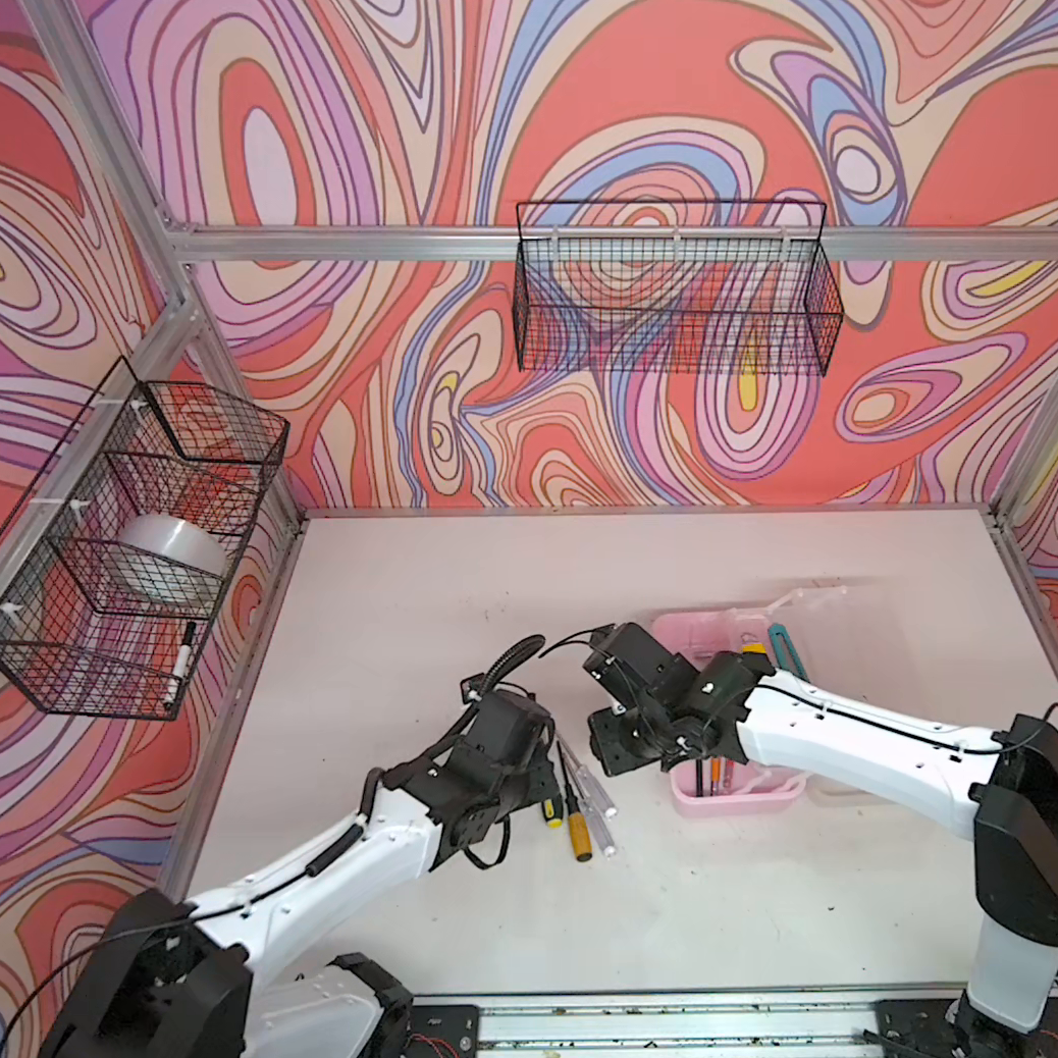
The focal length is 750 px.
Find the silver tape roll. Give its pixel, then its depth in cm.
(171, 547), 74.5 cm
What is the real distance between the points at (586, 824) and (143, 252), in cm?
86.8
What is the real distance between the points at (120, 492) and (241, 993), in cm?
59.6
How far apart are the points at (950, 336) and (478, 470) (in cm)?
73.6
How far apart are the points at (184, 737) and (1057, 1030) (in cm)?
106.2
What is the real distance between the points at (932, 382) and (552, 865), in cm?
86.9
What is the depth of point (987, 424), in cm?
117.2
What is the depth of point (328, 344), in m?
1.047
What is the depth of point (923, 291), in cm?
100.7
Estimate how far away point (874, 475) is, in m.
1.252
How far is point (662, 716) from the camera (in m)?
0.633
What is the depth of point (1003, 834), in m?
0.446
